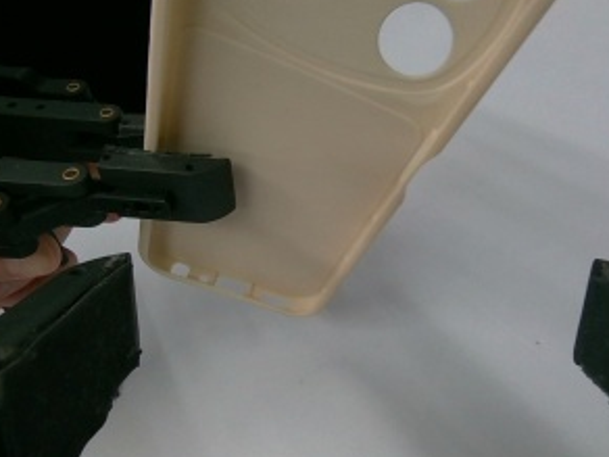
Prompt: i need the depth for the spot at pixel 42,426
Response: 6.2 cm

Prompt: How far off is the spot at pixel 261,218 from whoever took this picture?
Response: 16.0 cm

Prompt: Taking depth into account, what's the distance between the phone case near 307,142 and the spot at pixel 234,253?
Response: 6.1 cm

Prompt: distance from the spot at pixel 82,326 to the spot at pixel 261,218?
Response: 9.4 cm

